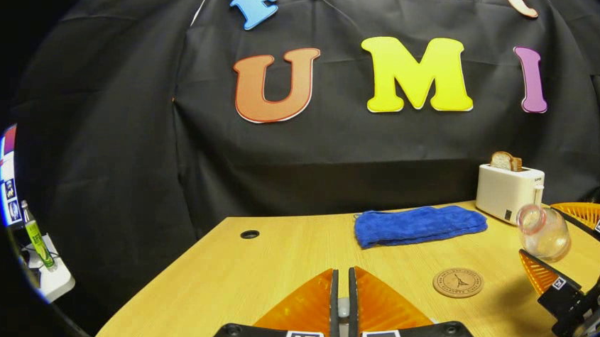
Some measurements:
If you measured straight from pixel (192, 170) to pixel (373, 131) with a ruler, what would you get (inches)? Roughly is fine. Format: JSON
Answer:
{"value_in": 25}
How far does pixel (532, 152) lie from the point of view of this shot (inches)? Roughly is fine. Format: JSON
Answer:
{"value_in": 18}
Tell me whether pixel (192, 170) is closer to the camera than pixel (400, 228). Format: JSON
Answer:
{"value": false}
